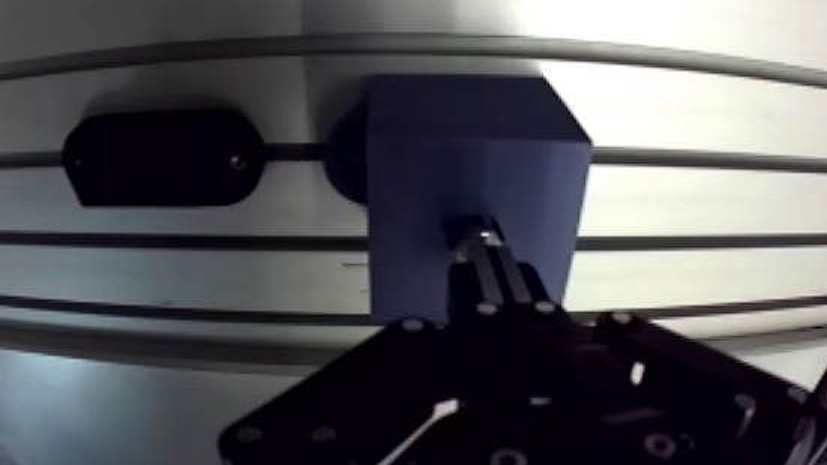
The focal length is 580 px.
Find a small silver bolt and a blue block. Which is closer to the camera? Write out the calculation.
Small silver bolt: at (248, 435), depth ≈ 9.4 cm
Blue block: at (476, 137), depth ≈ 18.3 cm
Depths: 9.4 < 18.3
Closer: small silver bolt
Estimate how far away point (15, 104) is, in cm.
24.6
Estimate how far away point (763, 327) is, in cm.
31.7
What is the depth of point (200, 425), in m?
0.348
